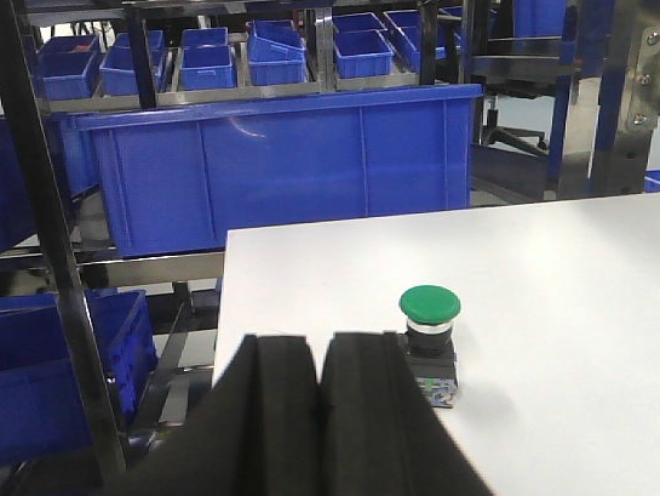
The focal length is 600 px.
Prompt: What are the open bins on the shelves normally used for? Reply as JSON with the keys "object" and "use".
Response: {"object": "bin", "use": "storing and sorting items"}

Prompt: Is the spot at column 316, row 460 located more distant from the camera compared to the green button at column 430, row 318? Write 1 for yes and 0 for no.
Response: 0

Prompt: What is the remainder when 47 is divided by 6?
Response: Five

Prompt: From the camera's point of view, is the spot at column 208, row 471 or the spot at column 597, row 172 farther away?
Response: spot at column 597, row 172

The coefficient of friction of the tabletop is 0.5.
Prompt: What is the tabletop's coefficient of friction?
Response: The tabletop's coefficient of friction is 0.5.

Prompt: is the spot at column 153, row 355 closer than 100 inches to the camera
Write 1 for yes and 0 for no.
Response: 1

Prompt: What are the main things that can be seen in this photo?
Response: A white tabletop, a dark object with a round green top, blue bins on metal shelving, and black gripper fingers are in view.

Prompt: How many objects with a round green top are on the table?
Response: Just one

